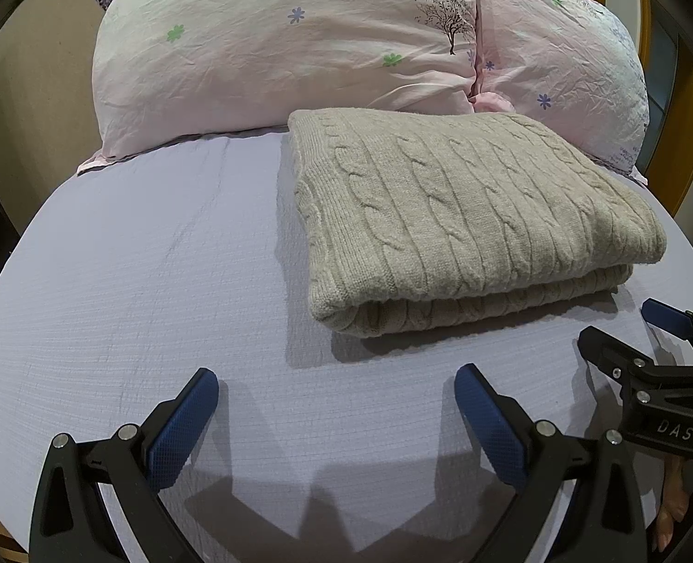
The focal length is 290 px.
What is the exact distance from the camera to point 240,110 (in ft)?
0.830

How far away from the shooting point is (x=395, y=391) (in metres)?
0.103

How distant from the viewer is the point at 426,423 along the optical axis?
0.308 feet

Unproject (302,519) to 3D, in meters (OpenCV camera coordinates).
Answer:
(-0.014, 0.081, 0.072)

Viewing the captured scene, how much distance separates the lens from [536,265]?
4.00 inches

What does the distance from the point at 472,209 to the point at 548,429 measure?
83mm

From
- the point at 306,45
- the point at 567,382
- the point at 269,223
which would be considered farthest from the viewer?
the point at 306,45

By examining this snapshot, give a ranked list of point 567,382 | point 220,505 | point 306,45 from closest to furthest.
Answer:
1. point 220,505
2. point 567,382
3. point 306,45

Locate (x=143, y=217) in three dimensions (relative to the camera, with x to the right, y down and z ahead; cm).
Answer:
(-15.3, -5.0, 17.4)

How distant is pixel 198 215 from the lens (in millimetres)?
171

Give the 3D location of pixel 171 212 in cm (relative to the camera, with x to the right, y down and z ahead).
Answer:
(-12.5, -5.1, 17.5)

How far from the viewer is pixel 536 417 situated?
9.5 centimetres

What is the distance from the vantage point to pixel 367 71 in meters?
0.249

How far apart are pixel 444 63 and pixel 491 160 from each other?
9.79 inches

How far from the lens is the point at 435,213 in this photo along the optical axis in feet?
0.330

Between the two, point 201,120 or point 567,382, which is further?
point 201,120

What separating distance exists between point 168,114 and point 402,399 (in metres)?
0.345

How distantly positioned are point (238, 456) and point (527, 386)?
4.89 inches

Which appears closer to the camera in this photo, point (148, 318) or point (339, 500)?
point (339, 500)

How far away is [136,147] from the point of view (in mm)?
252

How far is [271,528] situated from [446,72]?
42.5cm

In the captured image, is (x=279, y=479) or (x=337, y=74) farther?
(x=337, y=74)

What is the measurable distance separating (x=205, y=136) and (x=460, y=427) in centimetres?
34.7
